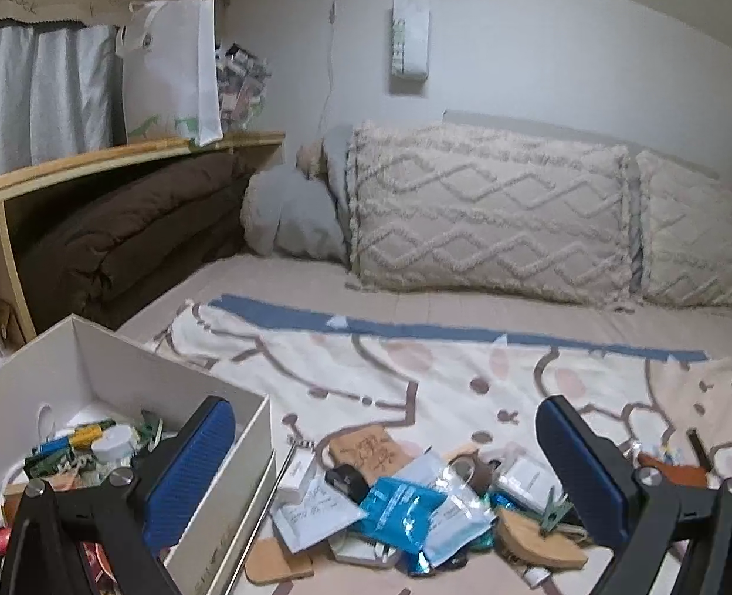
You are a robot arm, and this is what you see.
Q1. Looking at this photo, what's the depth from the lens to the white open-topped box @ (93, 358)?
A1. About 316 mm.

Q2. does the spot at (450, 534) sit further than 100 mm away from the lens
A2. Yes.

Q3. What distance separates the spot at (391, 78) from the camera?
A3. About 1051 mm.

